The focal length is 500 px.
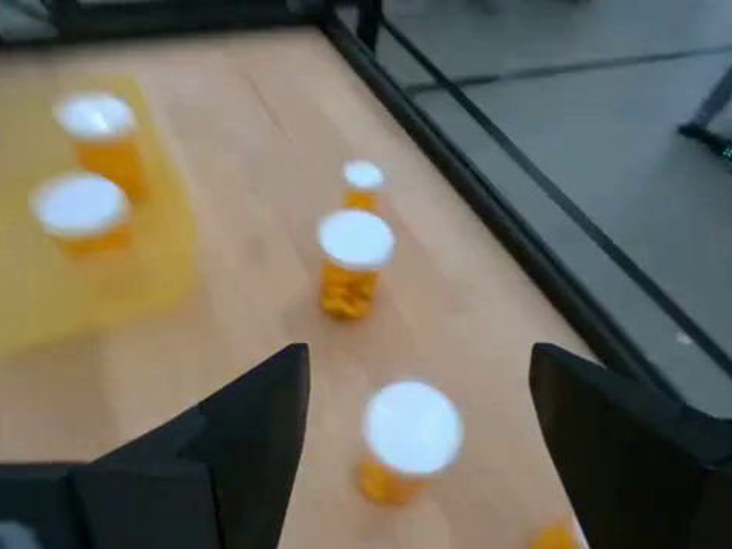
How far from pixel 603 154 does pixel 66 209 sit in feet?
7.099

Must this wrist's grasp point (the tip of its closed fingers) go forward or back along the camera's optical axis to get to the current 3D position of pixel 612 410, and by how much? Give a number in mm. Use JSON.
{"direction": "back", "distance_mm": 34}

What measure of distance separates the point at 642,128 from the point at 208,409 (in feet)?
8.515

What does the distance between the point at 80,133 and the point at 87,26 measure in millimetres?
256

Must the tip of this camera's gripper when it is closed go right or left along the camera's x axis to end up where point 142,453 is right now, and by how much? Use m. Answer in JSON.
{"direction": "left", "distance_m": 0.039}

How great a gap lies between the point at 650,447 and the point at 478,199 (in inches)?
14.42

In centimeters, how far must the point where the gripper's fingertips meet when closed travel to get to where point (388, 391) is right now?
13.2

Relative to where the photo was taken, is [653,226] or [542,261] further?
[653,226]

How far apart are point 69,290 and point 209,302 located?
0.089 metres

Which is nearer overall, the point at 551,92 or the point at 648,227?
the point at 648,227

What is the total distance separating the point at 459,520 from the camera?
0.264 meters

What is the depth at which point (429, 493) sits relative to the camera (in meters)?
0.271

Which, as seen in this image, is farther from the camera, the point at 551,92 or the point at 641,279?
the point at 551,92

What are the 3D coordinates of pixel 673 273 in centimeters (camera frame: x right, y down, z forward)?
(103.9, -0.3, 164.9)

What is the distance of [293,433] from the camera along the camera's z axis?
91 mm

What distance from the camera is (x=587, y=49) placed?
2.669 metres

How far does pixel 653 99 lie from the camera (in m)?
2.404

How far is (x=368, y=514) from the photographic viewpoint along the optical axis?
0.260m

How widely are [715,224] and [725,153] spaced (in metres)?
0.538

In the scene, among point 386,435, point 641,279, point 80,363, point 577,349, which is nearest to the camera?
point 386,435

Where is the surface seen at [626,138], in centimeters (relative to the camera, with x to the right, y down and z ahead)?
(114.1, -59.9, 214.7)

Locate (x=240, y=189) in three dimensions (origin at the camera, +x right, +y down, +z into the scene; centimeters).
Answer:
(-10.2, -6.9, 40.2)

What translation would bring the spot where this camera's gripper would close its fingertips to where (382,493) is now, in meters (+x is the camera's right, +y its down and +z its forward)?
(-0.003, 0.095, 0.148)

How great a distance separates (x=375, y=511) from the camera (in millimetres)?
262

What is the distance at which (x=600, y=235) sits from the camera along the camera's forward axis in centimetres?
171.6

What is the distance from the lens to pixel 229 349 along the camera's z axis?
310 mm

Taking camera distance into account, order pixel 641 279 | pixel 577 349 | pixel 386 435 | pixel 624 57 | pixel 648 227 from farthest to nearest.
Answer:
pixel 624 57
pixel 648 227
pixel 641 279
pixel 577 349
pixel 386 435
